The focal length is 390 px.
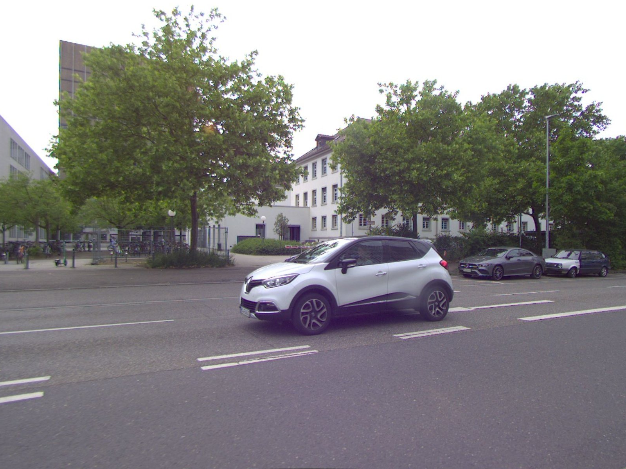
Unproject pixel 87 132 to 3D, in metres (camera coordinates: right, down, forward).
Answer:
(-10.61, -4.63, 18.16)

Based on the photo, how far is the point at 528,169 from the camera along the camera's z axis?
90.5 feet

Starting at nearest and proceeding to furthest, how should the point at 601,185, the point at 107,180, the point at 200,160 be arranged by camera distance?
the point at 200,160 < the point at 107,180 < the point at 601,185

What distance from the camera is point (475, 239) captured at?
2763cm

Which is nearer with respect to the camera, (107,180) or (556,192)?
(107,180)

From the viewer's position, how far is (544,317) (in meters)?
7.22

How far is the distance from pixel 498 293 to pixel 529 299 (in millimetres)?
1114

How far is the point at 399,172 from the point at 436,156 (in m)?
3.32

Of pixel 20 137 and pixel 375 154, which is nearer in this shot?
pixel 375 154

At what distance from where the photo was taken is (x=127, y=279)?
13.4m

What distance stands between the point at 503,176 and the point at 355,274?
27.1 meters

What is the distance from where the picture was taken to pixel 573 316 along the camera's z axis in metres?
7.32

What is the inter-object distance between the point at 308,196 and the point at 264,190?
96.3 feet

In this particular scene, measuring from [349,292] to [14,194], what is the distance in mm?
28800

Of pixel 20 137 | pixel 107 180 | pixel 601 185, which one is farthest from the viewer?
pixel 20 137

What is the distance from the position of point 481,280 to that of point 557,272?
768cm

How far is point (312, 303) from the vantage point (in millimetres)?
6185

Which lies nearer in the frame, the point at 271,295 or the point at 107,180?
the point at 271,295

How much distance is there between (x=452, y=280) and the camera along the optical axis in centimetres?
763

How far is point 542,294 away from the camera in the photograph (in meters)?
10.5

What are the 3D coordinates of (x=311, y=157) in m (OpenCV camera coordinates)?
(-0.18, -9.08, 47.26)

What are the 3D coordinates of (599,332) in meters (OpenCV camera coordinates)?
(4.60, 1.52, 6.15)

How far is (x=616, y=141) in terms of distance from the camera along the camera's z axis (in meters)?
36.0
